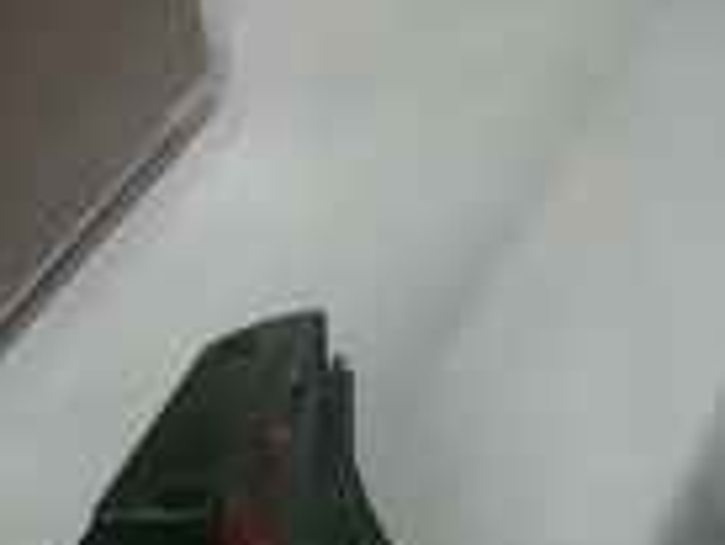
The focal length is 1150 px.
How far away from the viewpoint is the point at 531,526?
11.2cm

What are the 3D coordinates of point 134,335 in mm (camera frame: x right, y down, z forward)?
(-24, 7, 125)

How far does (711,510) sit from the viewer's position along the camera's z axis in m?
0.113

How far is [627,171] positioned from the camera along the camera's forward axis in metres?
0.139

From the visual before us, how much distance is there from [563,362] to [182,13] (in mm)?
59

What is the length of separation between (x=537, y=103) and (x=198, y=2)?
0.139 ft

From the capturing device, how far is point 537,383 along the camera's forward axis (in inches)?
4.80

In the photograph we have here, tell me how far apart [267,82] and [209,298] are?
3.3 cm

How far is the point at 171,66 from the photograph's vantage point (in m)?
0.139

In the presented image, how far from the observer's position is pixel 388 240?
13.3 centimetres

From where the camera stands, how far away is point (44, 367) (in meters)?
0.123

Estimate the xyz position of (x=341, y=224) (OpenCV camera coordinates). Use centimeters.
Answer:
(-0.2, -0.5, 13.4)

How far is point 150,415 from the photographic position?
11.9 centimetres

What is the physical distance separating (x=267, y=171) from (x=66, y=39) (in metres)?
0.029

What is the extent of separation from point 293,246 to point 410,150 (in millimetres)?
20

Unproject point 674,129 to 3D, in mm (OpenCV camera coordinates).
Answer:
(40, -18, 144)

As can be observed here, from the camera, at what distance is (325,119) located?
0.471 feet
